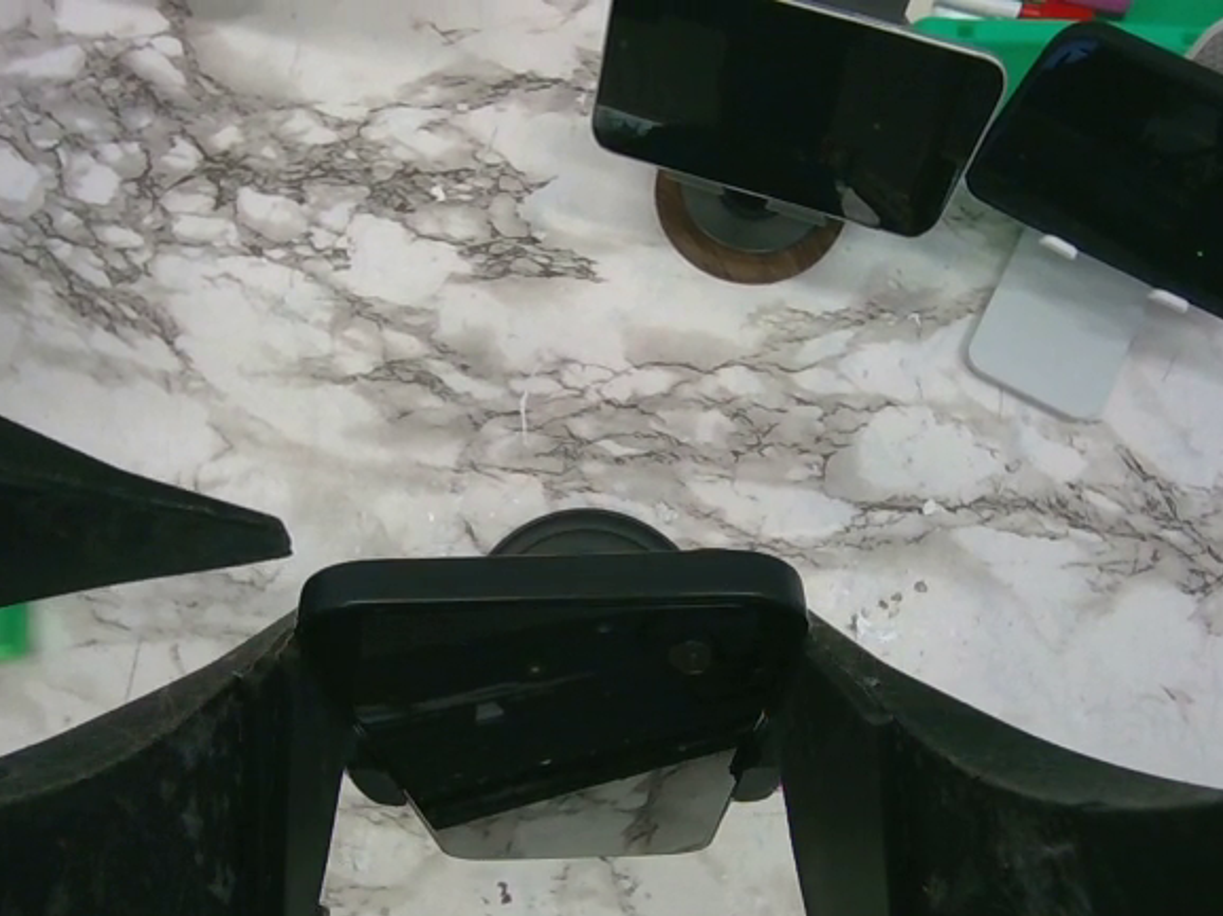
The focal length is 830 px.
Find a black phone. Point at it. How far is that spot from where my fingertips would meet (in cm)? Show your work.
Where the fingertips would meet: pixel (557, 622), depth ≈ 14.9 cm
Black phone: pixel (1122, 149), depth ≈ 31.2 cm
Forward = object depth - fingertip depth = 31.2 - 14.9 = 16.3 cm
Right of the fingertips ≈ 20.8 cm
Down from the fingertips ≈ -15.8 cm
Total distance = √(forward² + right² + down²) = √(16.3² + 20.8² + (-15.8)²) = 30.8 cm
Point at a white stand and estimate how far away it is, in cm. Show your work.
Pixel: (1061, 322)
Opposite edges: (994, 295), (1124, 359)
Apparent size = √((1124 - 994)² + (359 - 295)²) = 145 px
Real size ≈ 6.6 cm
Distance = focal length · real size / apparent size = 830 · 6.6 / 145 = 37.8 cm
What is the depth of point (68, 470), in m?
0.166
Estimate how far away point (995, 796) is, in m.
0.063
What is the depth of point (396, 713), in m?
0.135
